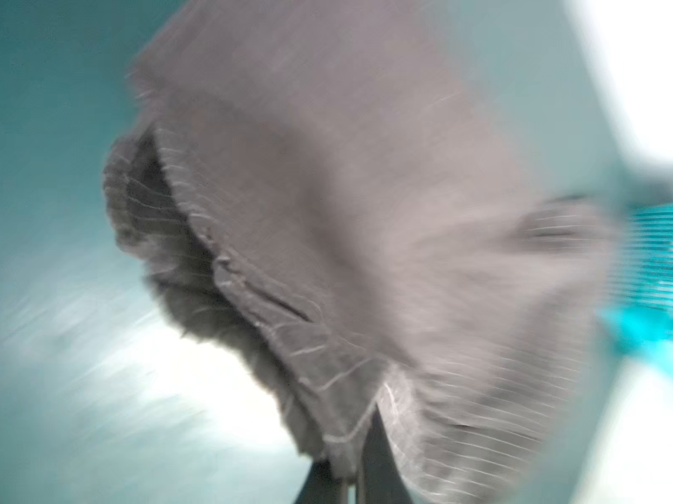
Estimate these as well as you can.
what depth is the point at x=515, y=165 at Looks like 335mm.
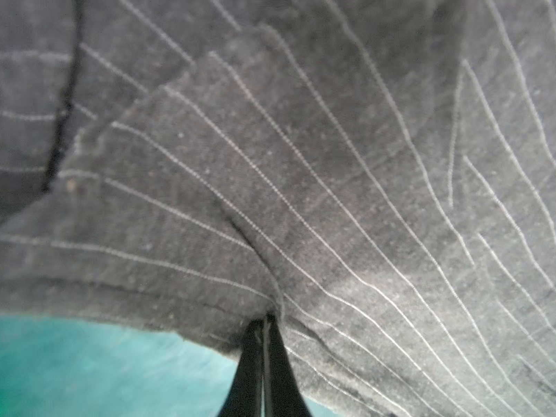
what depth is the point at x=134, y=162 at Looks like 62mm.
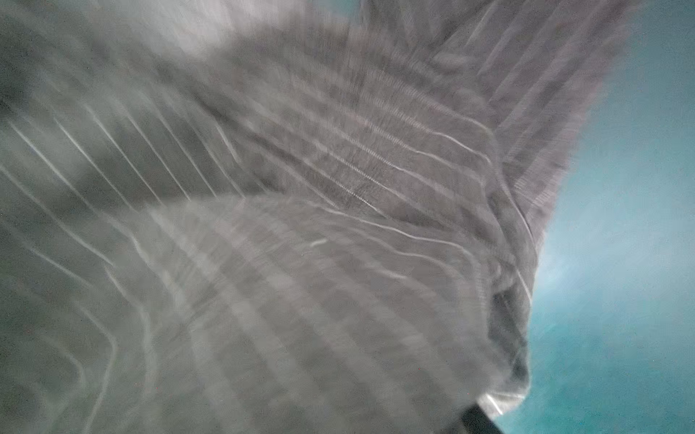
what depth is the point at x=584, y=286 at Looks like 143mm.
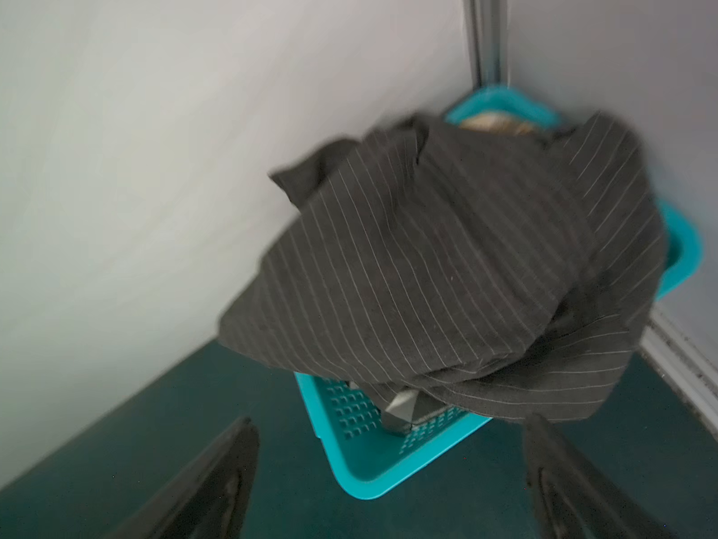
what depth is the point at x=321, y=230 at Looks like 260mm.
